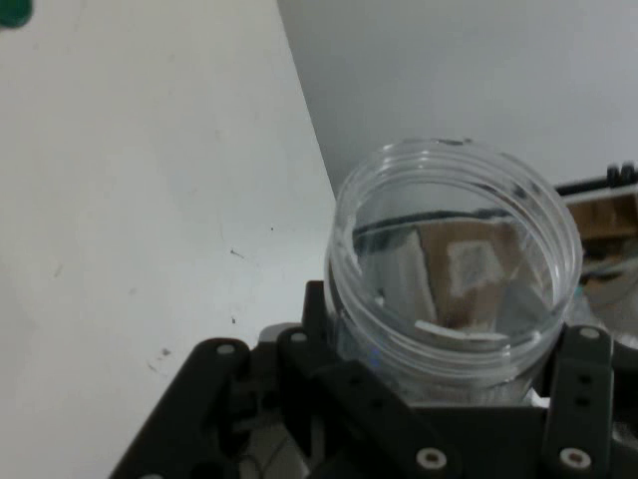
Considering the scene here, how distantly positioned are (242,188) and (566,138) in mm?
634

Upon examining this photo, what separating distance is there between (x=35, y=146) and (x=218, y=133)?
0.221 m

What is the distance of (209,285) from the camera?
1.895 feet

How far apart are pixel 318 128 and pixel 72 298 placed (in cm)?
76.8

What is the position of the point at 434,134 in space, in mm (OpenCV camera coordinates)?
(206, -190, 1089)

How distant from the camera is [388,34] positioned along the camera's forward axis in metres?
1.033

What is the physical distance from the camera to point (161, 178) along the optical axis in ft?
1.786

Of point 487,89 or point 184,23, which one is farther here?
point 487,89

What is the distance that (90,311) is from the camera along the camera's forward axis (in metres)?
0.455

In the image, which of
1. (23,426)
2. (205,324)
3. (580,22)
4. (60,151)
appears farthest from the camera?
(580,22)

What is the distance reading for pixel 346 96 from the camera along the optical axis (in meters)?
1.105

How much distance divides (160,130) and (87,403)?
24.7 cm

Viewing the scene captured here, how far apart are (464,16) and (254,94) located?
458 mm

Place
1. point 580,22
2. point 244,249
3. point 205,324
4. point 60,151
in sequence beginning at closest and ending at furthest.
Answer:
point 60,151
point 205,324
point 244,249
point 580,22

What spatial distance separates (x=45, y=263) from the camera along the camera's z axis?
429 millimetres

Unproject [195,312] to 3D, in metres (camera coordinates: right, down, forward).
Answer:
(-0.114, 0.068, 0.555)

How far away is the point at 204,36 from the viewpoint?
2.078 ft

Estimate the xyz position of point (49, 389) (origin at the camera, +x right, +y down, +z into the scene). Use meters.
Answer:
(-0.184, 0.103, 0.415)

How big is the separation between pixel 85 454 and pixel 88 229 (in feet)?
0.539

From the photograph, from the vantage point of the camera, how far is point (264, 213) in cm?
68.1

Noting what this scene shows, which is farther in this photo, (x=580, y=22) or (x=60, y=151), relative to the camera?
(x=580, y=22)

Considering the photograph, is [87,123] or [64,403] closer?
[64,403]

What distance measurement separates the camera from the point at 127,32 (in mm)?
534
